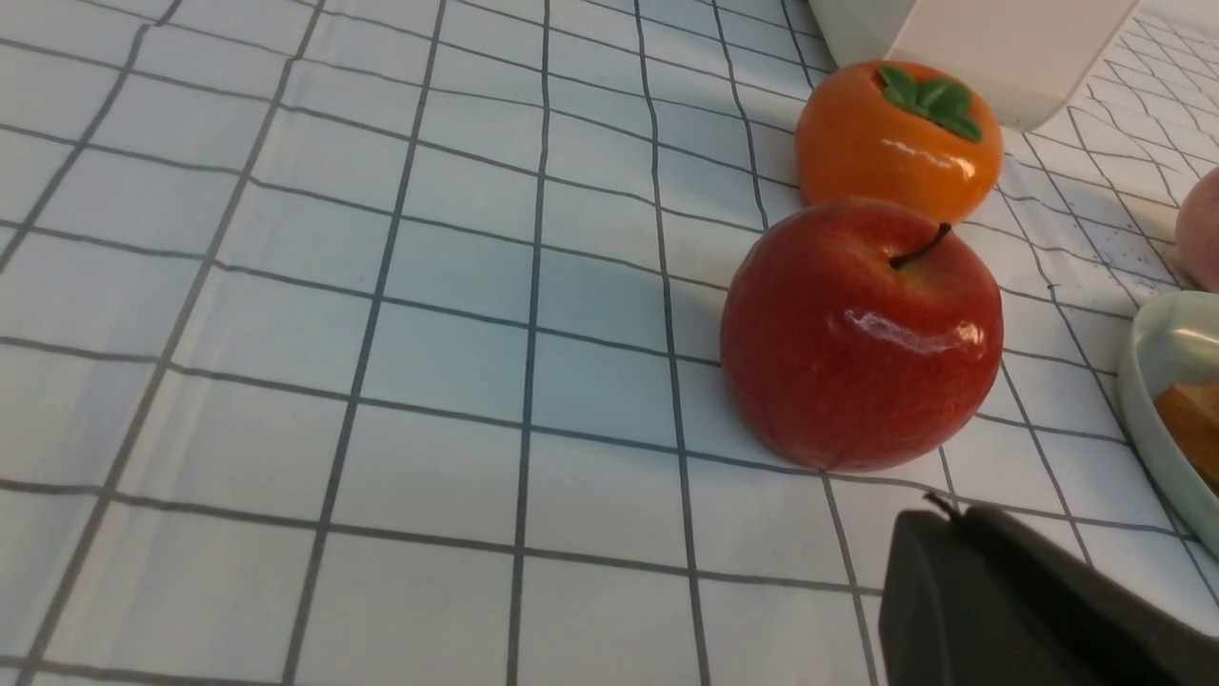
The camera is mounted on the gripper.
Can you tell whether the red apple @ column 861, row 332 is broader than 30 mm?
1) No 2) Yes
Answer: 2)
